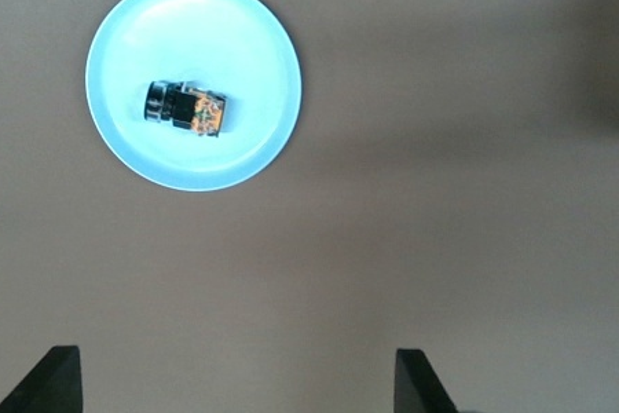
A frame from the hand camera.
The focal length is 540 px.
What's the lateral misalignment of the light blue plate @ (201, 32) relative to the jaws in mm? No need to be exact. 50 left
How far does the arm still need to advance before the fingertips are even with the light blue plate in mm? No need to be exact. Number only. 311
how far is the light blue plate off the gripper line vertically in the hand cam
[mm] No need to be exact. 160 up
